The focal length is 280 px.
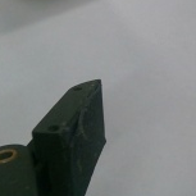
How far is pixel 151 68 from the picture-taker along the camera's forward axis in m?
0.216

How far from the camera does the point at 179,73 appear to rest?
0.720 ft

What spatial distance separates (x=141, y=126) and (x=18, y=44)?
0.100 meters

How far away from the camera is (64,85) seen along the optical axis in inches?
7.51

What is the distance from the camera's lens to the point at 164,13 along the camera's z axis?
0.847ft

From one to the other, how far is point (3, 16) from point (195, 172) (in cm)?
17.1

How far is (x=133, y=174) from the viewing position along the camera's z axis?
0.167m

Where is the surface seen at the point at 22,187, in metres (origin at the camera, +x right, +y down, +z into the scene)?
(-0.015, 0.019, 0.063)

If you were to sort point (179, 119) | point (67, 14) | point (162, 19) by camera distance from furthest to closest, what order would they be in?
point (162, 19) > point (67, 14) > point (179, 119)

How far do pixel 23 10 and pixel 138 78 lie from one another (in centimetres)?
9.8

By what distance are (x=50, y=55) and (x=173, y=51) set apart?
102mm

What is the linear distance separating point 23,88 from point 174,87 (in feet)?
0.351

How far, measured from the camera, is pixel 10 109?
175mm

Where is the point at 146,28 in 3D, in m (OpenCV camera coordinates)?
(0.043, -0.061, 0.241)

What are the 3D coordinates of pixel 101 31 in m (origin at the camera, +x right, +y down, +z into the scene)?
(0.004, -0.053, 0.226)

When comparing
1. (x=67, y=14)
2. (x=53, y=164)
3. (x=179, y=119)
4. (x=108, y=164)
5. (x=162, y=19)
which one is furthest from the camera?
(x=162, y=19)

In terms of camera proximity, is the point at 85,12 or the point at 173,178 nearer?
the point at 173,178

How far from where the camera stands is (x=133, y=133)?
18.1cm

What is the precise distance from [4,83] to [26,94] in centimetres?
1.4

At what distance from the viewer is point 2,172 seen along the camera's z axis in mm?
70

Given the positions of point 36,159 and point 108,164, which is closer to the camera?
point 36,159

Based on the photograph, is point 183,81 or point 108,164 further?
point 183,81

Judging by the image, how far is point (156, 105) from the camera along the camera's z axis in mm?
197
